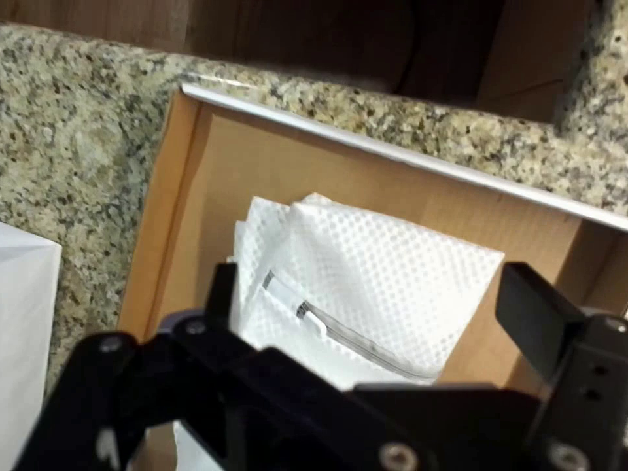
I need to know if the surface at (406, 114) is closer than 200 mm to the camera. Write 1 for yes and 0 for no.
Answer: 0
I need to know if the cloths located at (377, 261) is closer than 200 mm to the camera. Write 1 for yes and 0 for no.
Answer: 0
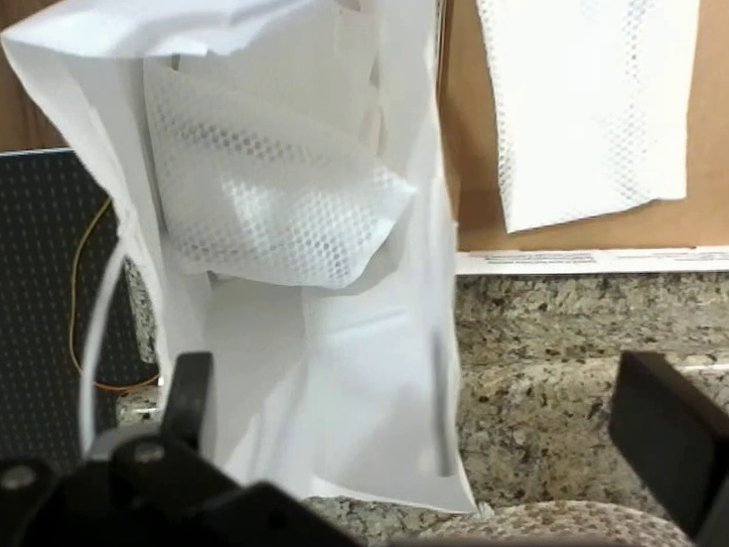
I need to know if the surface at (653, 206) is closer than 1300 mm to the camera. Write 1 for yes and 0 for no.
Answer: 1
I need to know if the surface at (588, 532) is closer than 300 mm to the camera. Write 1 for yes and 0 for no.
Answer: 0
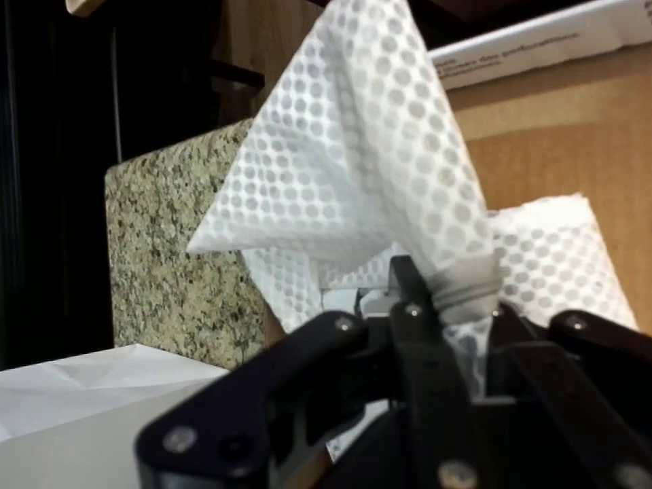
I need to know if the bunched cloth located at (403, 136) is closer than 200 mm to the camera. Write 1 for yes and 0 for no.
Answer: 1
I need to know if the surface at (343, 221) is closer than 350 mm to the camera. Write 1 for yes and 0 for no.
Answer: 1
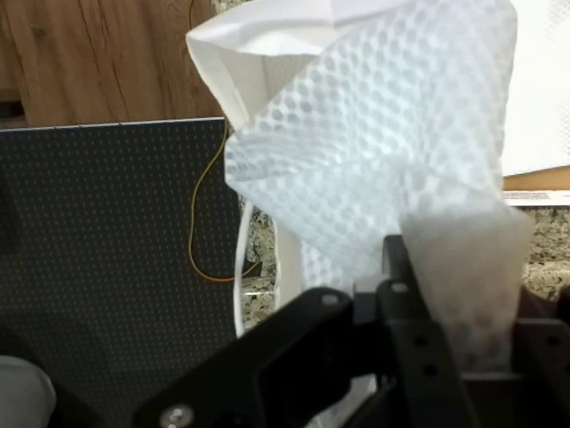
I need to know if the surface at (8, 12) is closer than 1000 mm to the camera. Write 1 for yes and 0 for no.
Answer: 0
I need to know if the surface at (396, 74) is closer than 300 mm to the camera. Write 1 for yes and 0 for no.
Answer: 1
